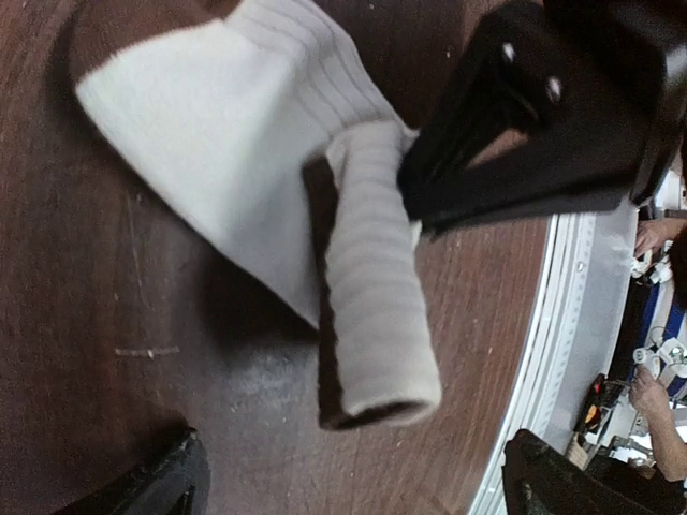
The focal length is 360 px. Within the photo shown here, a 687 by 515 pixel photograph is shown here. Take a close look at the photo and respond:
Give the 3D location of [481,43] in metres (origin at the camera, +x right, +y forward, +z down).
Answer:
(0.040, 0.094, -0.071)

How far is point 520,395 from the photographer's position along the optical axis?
0.254 metres

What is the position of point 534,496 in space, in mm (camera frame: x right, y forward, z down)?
(50, 77, 62)

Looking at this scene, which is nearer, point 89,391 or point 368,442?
point 89,391

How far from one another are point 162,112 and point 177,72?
0.43 inches

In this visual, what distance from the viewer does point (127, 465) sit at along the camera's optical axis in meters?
0.081

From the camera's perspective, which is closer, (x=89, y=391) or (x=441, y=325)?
(x=89, y=391)

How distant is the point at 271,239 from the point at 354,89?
0.056 meters

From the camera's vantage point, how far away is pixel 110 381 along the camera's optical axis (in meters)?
0.077

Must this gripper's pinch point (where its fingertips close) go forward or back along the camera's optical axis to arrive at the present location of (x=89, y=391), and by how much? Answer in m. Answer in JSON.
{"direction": "back", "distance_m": 0.020}

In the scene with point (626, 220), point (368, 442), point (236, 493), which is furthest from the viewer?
point (626, 220)

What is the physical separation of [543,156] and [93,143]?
11.1cm

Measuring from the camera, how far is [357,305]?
8.0 centimetres

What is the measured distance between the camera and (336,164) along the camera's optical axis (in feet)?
0.347

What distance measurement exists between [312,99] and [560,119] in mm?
71

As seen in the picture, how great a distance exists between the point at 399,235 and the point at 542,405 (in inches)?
11.54

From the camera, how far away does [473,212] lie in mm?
106

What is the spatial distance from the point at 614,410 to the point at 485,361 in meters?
0.874

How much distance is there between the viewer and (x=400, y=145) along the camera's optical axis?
0.113 m

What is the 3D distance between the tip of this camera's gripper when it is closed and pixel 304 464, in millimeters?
42

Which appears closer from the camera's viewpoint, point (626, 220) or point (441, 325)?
point (441, 325)

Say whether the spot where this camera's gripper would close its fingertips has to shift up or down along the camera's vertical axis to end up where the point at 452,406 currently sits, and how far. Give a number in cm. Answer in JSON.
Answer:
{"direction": "down", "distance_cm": 2.4}

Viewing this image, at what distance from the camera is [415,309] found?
0.083 m

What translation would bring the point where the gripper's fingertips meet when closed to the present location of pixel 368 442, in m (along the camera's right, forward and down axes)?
(0.006, 0.052, 0.023)

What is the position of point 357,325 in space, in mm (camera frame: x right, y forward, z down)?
(1, 78, 12)

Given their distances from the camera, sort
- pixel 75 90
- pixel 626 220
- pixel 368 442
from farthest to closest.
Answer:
pixel 626 220
pixel 368 442
pixel 75 90

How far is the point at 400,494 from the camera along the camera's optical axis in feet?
0.563
